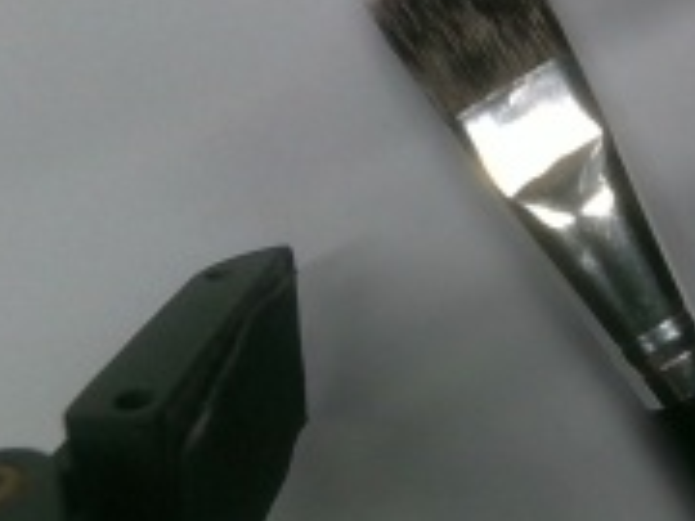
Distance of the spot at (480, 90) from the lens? It's about 110 millimeters away.
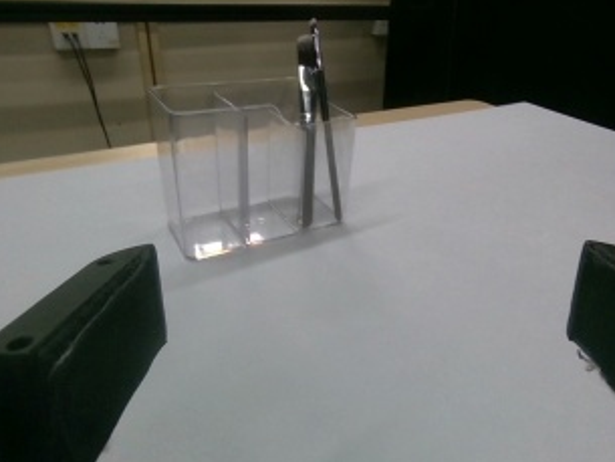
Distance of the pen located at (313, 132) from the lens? It's about 289 millimeters away.
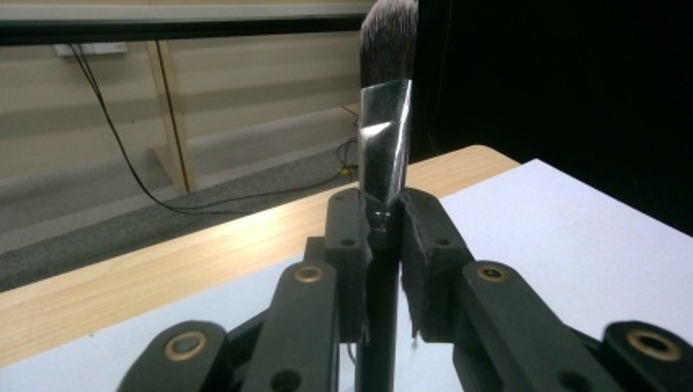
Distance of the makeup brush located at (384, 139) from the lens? It's about 85 millimeters away.
